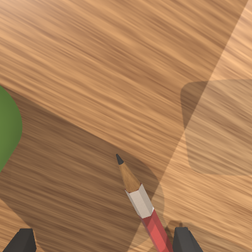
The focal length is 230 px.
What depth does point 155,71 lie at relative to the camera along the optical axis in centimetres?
10.2

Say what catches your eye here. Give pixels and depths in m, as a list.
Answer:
- pencil (149, 218): 0.122 m

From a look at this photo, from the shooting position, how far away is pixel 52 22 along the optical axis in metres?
0.093

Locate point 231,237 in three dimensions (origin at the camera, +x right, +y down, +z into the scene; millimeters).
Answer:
(66, 69, 142)

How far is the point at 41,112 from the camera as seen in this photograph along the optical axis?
107mm

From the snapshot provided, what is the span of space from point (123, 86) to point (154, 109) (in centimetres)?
1.8

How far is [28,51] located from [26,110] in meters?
0.027

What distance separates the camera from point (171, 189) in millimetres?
127

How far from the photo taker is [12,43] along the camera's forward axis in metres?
0.095

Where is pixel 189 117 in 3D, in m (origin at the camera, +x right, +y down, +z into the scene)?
(0.031, -0.004, 0.110)

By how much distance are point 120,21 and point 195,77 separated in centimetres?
4.1

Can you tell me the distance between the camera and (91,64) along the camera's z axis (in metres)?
0.099

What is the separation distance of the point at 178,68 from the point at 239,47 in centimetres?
2.6

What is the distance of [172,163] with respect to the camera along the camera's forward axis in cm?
12.0

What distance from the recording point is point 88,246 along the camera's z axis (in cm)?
14.2
